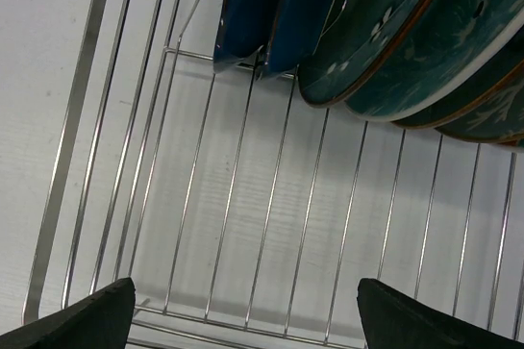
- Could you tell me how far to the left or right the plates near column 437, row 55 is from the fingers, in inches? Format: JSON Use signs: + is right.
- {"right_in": 3.7}
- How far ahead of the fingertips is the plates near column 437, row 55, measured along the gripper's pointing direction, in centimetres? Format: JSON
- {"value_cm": 10.0}
